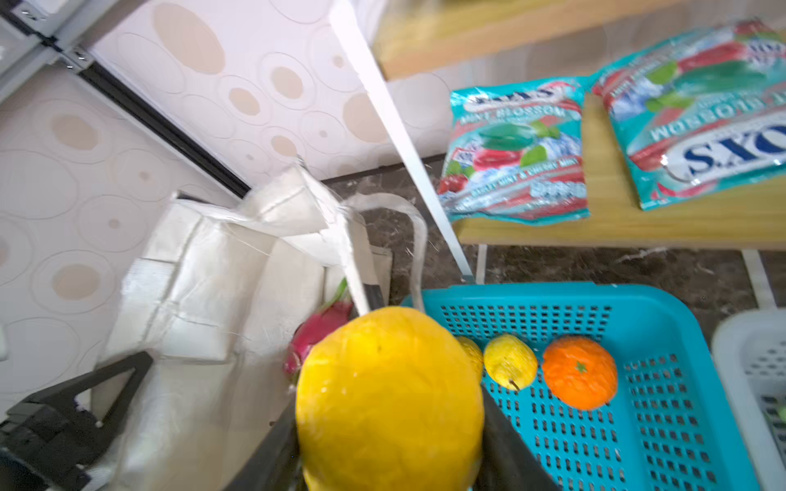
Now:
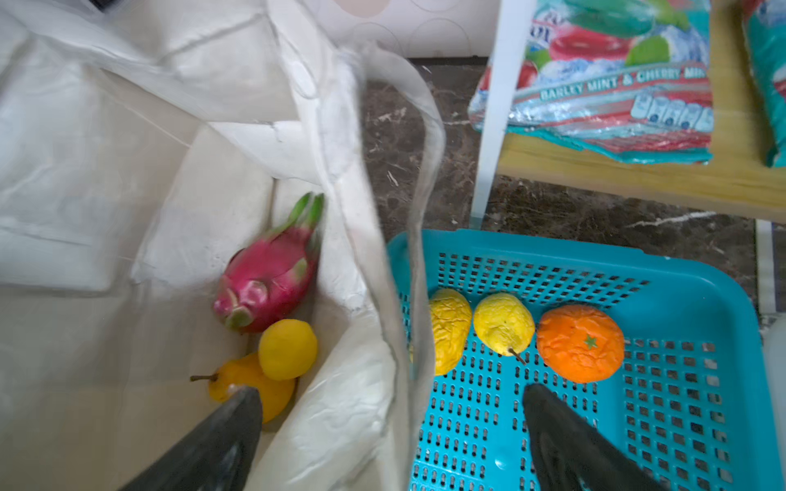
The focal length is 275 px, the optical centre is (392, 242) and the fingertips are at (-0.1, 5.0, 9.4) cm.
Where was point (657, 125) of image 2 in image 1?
[550, 198]
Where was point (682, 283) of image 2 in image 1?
[636, 304]
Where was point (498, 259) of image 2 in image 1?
[485, 305]
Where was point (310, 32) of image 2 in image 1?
[326, 195]
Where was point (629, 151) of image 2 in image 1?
[537, 217]
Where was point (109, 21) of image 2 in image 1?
[237, 210]
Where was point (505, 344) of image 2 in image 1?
[506, 377]
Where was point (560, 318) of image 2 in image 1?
[553, 350]
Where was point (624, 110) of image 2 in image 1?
[526, 193]
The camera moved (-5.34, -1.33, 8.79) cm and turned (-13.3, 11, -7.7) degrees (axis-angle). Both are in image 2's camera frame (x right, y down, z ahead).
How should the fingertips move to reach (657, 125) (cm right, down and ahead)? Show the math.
Same point in image 1: (550, 198)
Lens distortion: small
Corrected for the turn = (550, 198) rotated by (13.3, -11, 7.7) degrees = (501, 154)
Disparity in x = 501 − 657 = -156 px
Pixels from centre = 501 − 392 = 109 px
Depth = (focal length × move right − pixels from centre × move ahead) ÷ disparity = (275 × (-5.34) − 109 × 8.79) ÷ (-156) = (-1468.5 − 958.11) ÷ (-156) = -2426.61 ÷ (-156) = 15.6 cm
Right of the camera ≈ 15.1 cm
Down from the camera ≈ -6.3 cm
From the fingertips = (right, down, depth) − fingertips = (15.1, -6.3, 15.6) − (-0.1, 5.0, 9.4) = (15.2, -11.3, 6.2) cm
Between the fingers? no
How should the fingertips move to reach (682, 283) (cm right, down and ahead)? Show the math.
Same point in image 1: (636, 304)
Lens distortion: small
Corrected for the turn = (636, 304) rotated by (13.3, -11, 7.7) degrees = (544, 259)
Disparity in x = 544 − 682 = -138 px
Pixels from centre = 544 − 392 = 152 px
Depth = (focal length × move right − pixels from centre × move ahead) ÷ disparity = (275 × (-5.34) − 152 × 8.79) ÷ (-138) = (-1468.5 − 1336.08) ÷ (-138) = -2804.58 ÷ (-138) = 20.3 cm
Right of the camera ≈ 21.5 cm
Down from the camera ≈ 2.8 cm
From the fingertips = (right, down, depth) − fingertips = (21.5, 2.8, 20.3) − (-0.1, 5.0, 9.4) = (21.6, -2.2, 10.9) cm
Between the fingers? no
